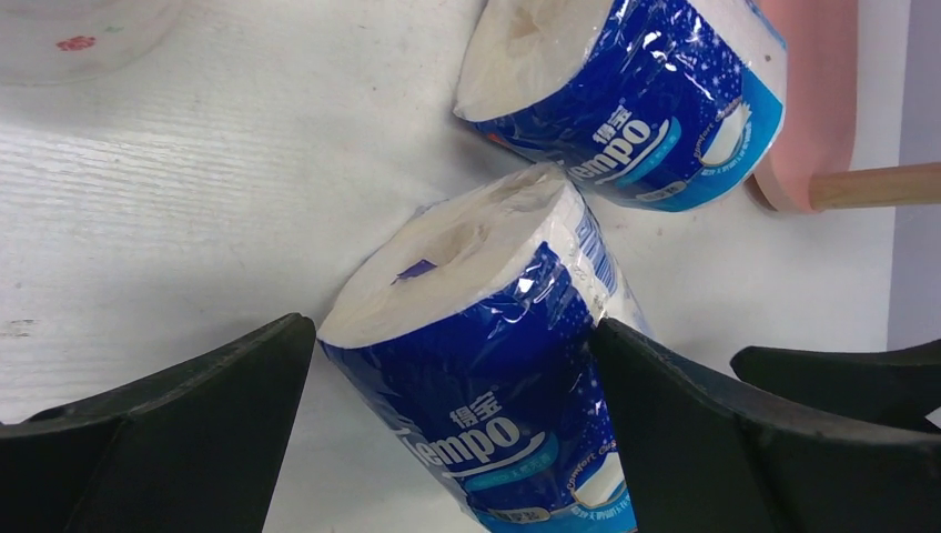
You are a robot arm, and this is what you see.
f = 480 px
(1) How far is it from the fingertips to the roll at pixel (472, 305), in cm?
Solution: The roll at pixel (472, 305) is 2 cm away.
